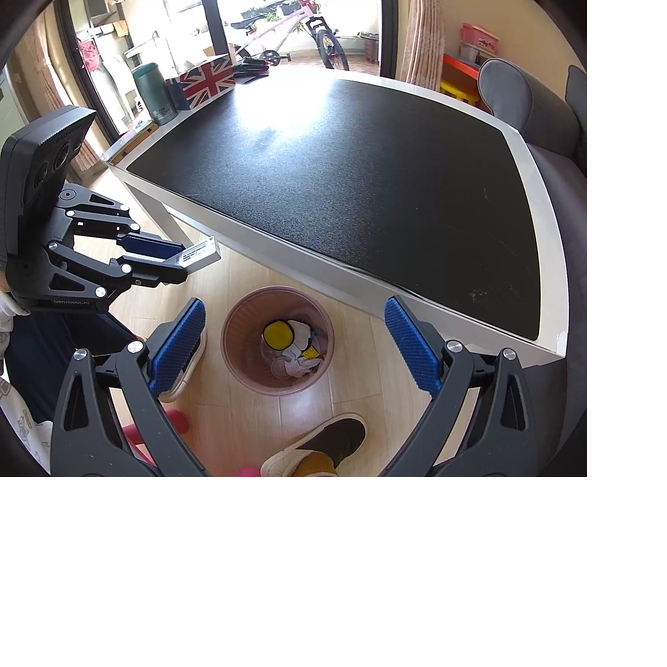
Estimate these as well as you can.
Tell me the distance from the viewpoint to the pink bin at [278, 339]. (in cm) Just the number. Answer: 52.3
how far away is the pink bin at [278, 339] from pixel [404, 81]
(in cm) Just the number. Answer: 150.0
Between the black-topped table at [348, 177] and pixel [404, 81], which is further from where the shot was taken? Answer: pixel [404, 81]
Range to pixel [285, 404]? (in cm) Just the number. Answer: 46.1
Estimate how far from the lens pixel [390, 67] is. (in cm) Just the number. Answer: 110.0
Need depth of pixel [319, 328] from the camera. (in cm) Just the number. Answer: 50.0
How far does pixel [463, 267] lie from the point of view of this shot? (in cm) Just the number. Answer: 15.8
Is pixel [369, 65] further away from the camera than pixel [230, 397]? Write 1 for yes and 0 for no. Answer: 1
